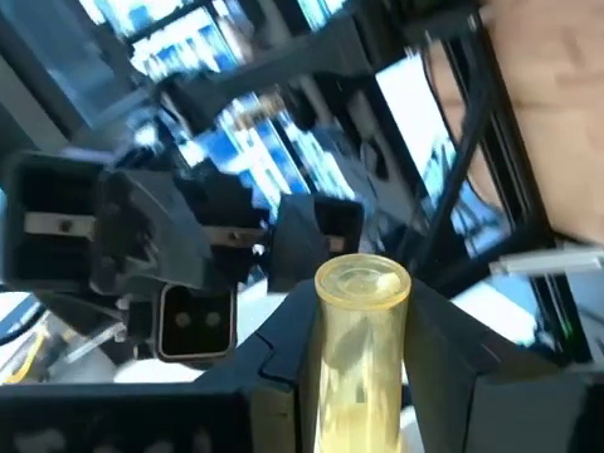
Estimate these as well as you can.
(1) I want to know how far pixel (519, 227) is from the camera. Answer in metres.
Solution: ~0.574 metres
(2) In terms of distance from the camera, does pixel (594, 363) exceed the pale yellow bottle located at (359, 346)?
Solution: yes
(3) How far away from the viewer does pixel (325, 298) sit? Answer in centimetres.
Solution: ~9.0 centimetres
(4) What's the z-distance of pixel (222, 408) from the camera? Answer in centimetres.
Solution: ~3.6 centimetres
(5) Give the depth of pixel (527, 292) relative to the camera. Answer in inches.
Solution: ~27.3 inches
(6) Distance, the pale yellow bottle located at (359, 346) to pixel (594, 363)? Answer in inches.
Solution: ~30.1 inches
